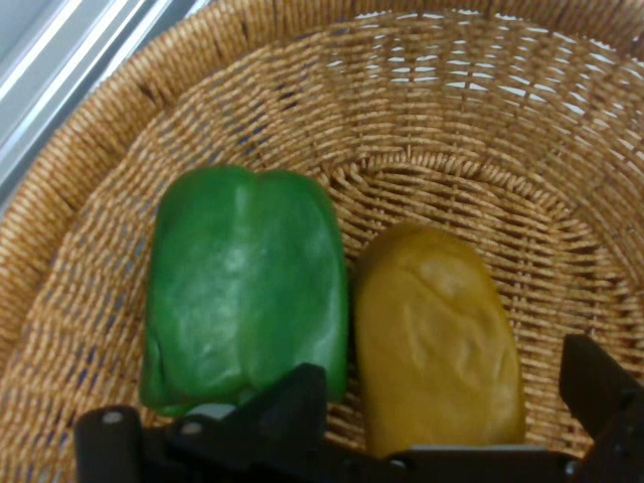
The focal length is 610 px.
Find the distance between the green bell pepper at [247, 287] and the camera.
6.5in
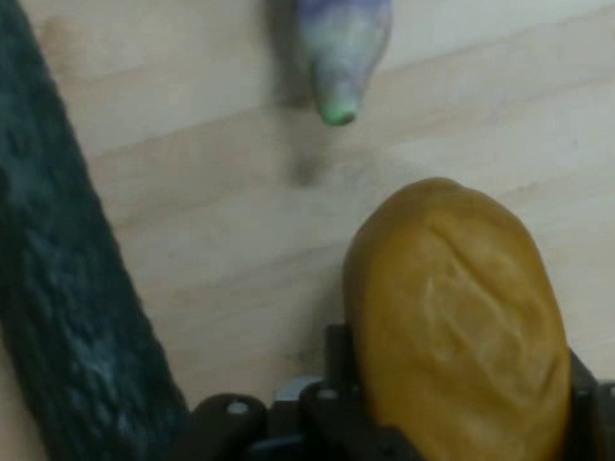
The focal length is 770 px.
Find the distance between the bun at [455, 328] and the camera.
5.4in
